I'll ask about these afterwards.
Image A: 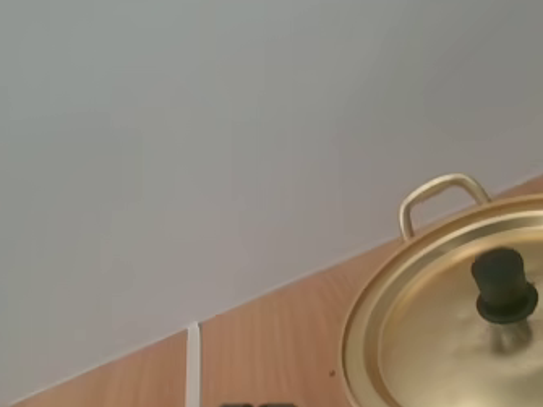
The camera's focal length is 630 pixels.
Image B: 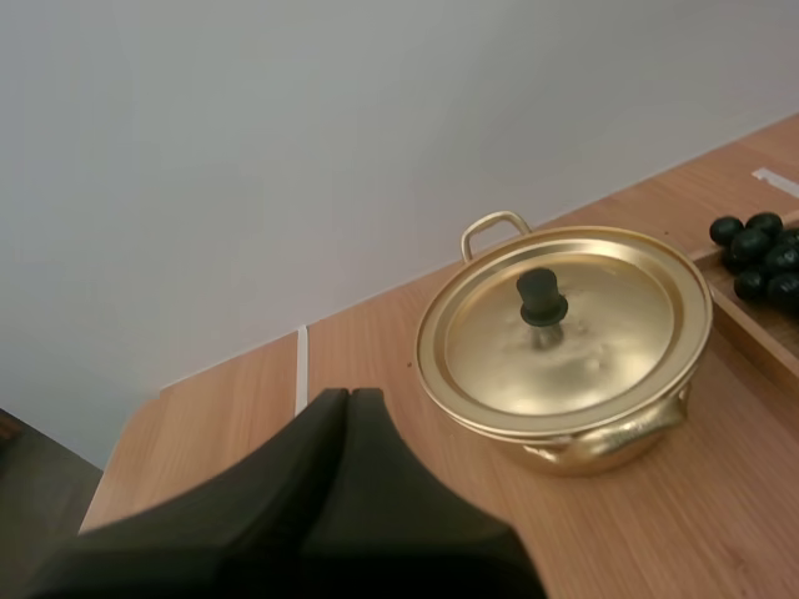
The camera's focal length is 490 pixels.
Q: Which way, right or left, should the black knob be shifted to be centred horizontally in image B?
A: left
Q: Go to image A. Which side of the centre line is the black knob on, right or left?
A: right
